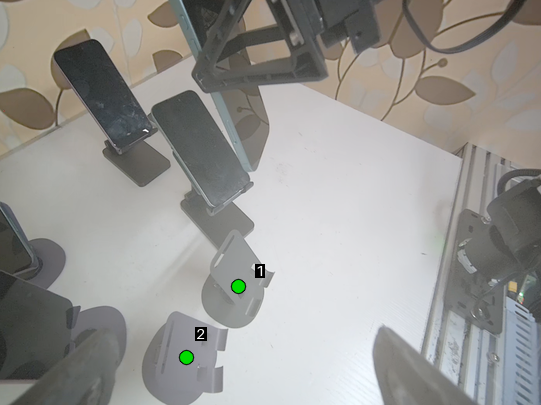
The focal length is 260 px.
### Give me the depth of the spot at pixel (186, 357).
249mm

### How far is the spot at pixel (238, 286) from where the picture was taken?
297mm

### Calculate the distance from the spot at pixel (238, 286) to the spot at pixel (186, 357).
84mm

